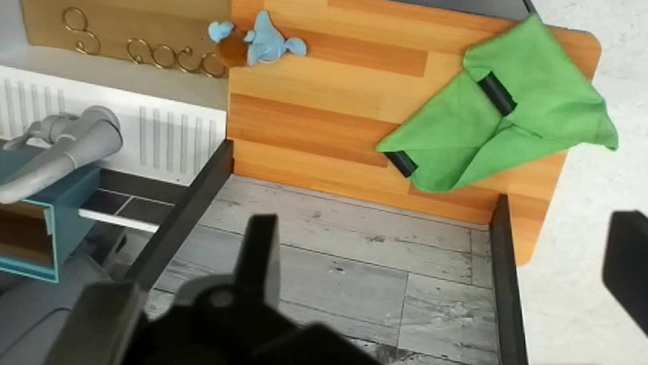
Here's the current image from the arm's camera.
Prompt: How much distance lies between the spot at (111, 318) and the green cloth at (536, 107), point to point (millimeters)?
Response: 579 mm or so.

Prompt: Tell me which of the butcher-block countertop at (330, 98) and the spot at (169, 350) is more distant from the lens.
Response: The butcher-block countertop at (330, 98) is deeper.

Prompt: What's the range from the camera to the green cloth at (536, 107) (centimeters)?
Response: It's 61.6 cm away.

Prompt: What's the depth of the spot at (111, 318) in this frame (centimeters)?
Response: The spot at (111, 318) sits about 10.7 cm away.

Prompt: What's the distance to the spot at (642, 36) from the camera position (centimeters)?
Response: That's 112.3 cm.

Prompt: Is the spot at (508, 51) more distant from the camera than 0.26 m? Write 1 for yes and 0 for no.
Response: 1

